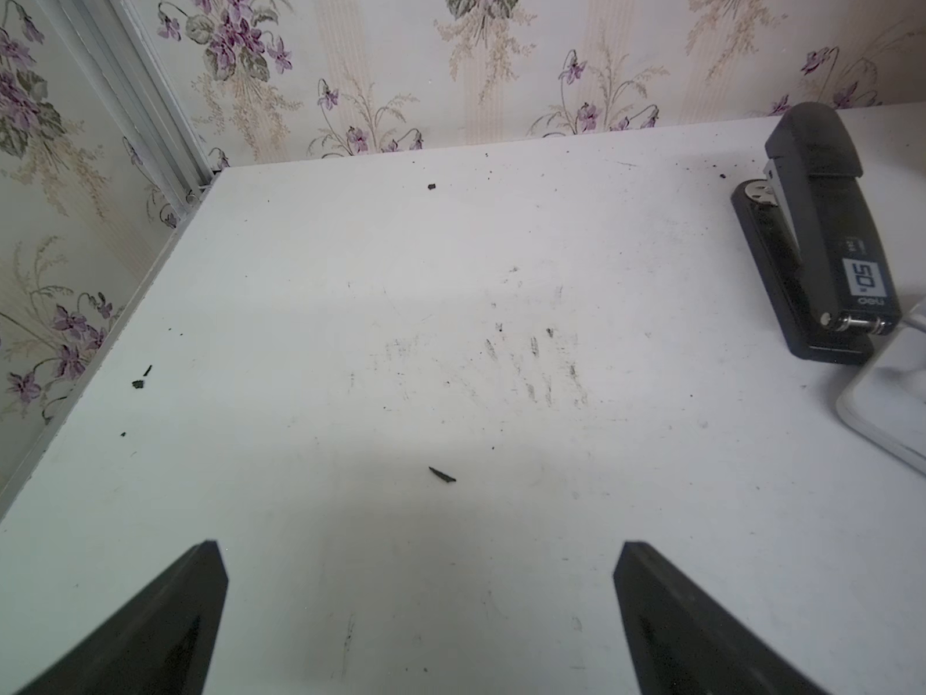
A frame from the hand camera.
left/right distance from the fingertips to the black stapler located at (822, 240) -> Probably 19.8 cm right.
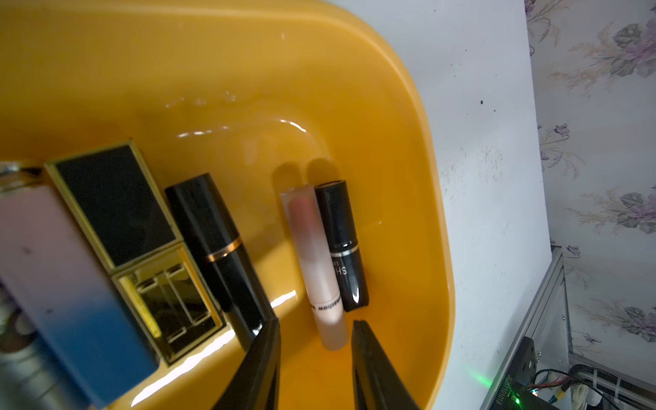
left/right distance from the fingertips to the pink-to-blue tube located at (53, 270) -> Probably 8.4 cm left.
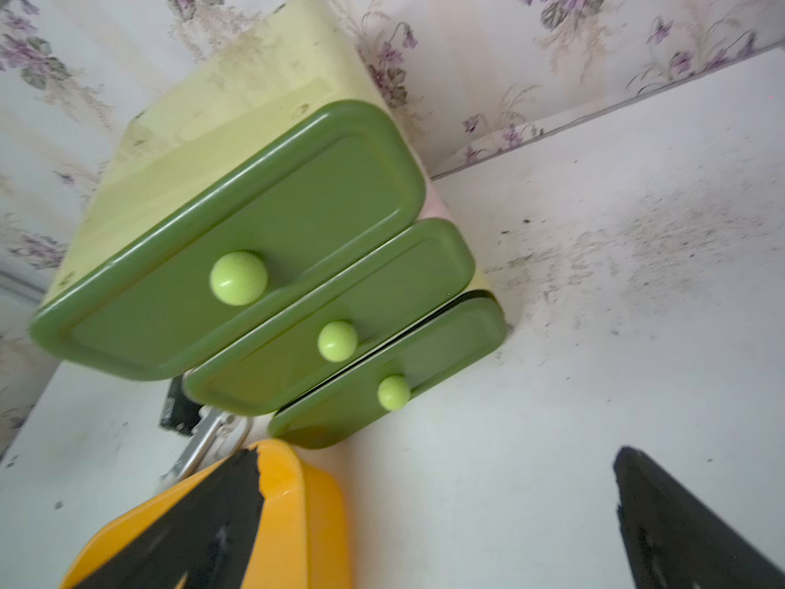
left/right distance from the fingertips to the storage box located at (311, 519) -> Probably 7.7 cm left.
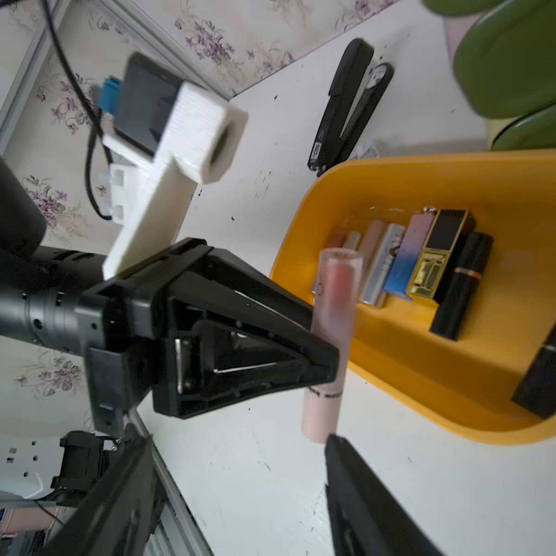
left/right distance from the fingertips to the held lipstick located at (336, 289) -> Probably 4.5 cm right.
